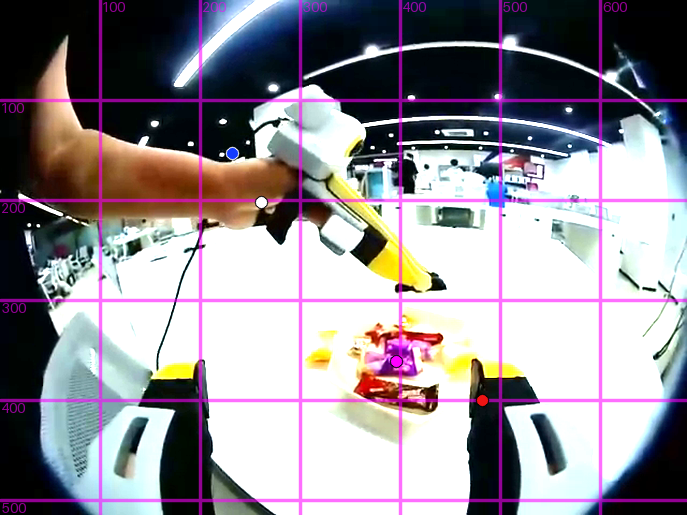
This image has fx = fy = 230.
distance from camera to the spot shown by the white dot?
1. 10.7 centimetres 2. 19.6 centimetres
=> 2.
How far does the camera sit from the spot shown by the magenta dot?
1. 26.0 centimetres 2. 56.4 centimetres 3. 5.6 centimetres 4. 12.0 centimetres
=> 1.
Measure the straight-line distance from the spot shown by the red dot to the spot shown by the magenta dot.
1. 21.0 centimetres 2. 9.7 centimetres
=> 1.
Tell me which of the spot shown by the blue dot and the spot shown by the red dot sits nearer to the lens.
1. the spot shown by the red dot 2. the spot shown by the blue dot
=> 1.
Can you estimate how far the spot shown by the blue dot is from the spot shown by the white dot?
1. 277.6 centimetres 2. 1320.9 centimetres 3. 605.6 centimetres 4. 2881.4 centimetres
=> 3.
